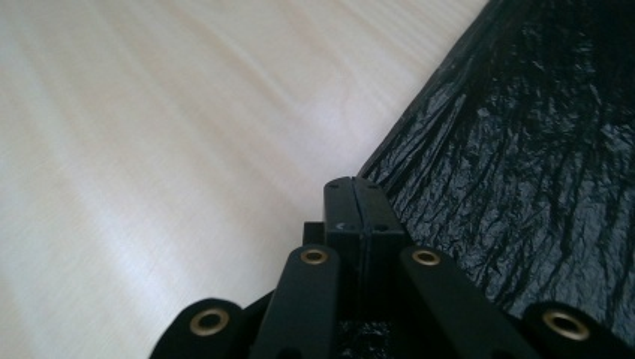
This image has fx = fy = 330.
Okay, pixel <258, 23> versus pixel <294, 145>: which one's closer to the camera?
Out of pixel <258, 23> and pixel <294, 145>, closest to the camera is pixel <294, 145>.
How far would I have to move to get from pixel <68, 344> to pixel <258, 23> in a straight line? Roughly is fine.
In the real scene, pixel <68, 344> and pixel <258, 23> are separated by 15 cm, point to point.
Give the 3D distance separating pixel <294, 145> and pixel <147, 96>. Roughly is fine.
Measured in 3D, the distance from pixel <294, 145> to pixel <147, 96> is 7 cm.
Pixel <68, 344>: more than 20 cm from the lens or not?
no
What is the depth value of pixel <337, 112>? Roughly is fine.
The image puts pixel <337, 112> at a depth of 14 cm.
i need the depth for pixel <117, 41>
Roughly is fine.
From where the picture was taken, pixel <117, 41> is about 16 cm away.
